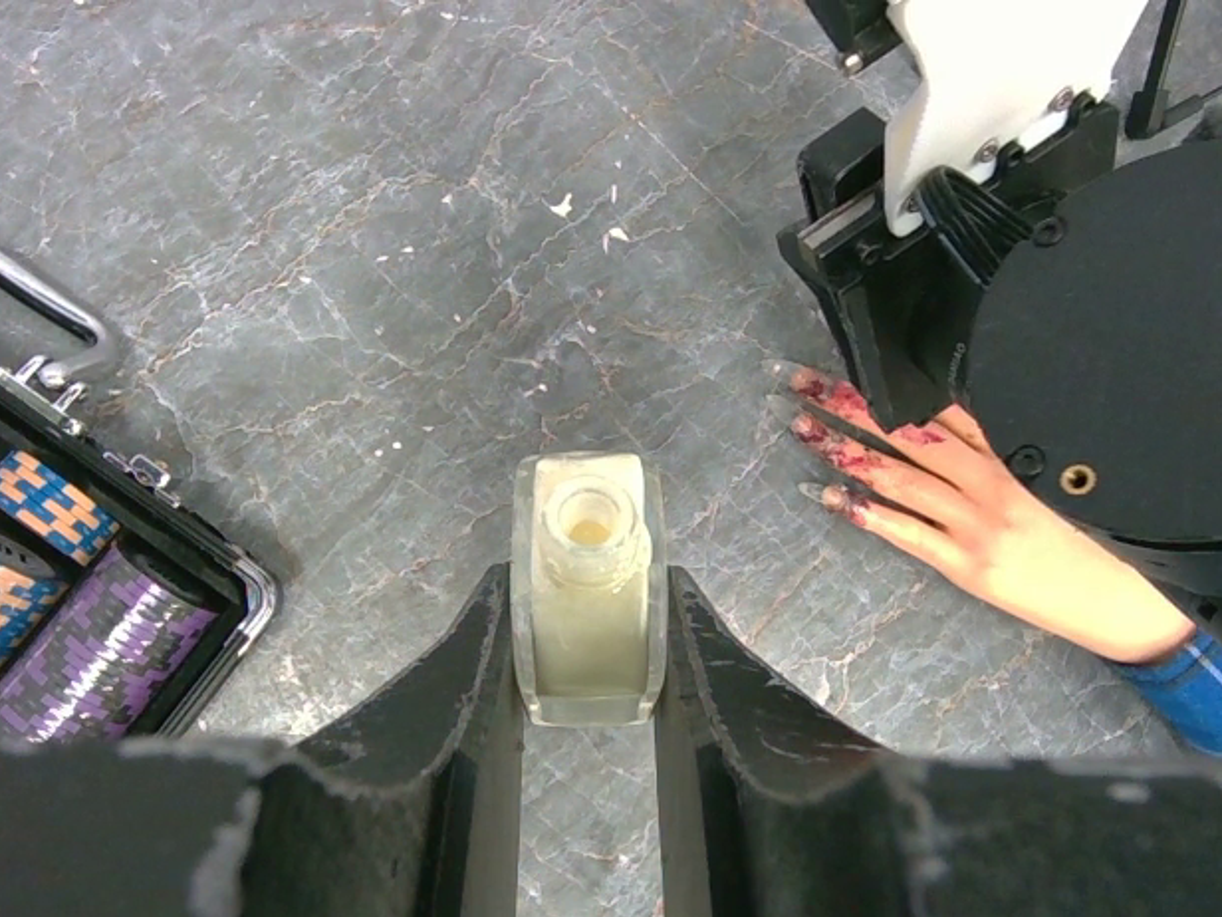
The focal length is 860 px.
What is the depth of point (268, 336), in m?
0.323
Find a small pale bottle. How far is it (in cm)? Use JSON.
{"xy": [590, 574], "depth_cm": 12.1}
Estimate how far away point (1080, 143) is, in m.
0.201
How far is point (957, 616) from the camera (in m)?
0.365
